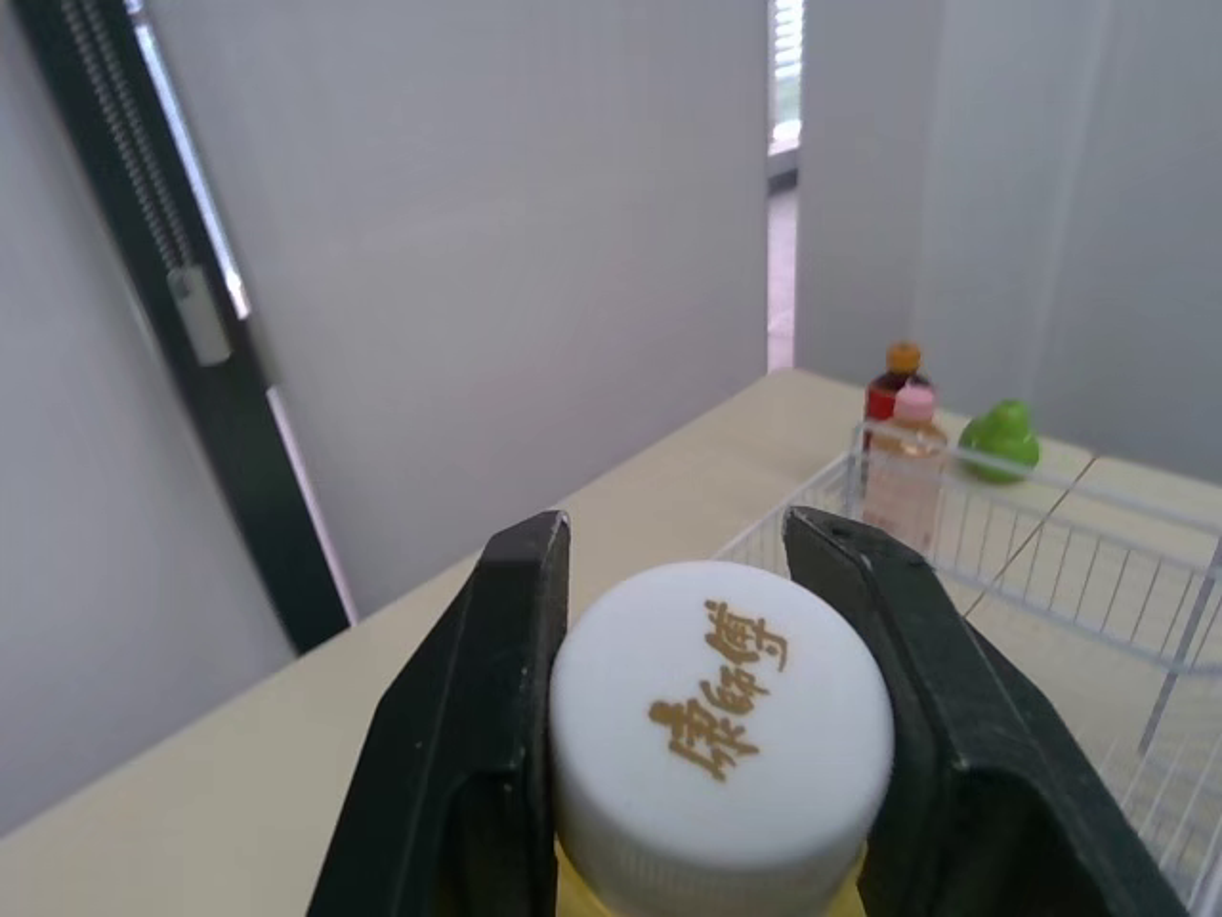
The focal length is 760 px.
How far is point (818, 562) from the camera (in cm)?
8.6
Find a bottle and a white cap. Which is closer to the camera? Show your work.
Bottle: pixel (909, 447), depth ≈ 59.3 cm
White cap: pixel (722, 736), depth ≈ 6.4 cm
Compare the depths: 6.4 < 59.3
Closer to the camera: white cap
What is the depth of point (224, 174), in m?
0.58
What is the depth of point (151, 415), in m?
0.63
